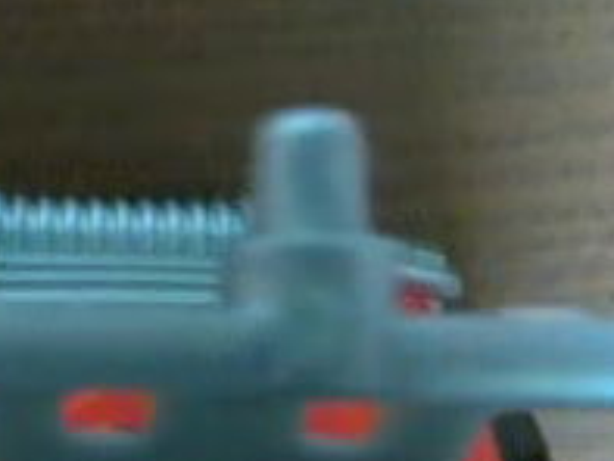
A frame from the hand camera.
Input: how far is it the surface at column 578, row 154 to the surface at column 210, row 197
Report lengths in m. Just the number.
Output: 0.04
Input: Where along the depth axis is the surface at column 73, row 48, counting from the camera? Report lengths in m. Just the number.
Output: 0.10
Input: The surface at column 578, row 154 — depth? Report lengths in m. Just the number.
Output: 0.12
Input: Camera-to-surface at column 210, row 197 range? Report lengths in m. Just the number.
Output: 0.11
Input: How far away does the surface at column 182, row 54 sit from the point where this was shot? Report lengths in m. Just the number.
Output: 0.10
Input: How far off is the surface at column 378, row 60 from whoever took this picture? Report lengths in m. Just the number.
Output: 0.11
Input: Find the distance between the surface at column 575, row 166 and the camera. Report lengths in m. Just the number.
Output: 0.12
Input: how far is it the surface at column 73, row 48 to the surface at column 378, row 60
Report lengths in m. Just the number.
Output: 0.03
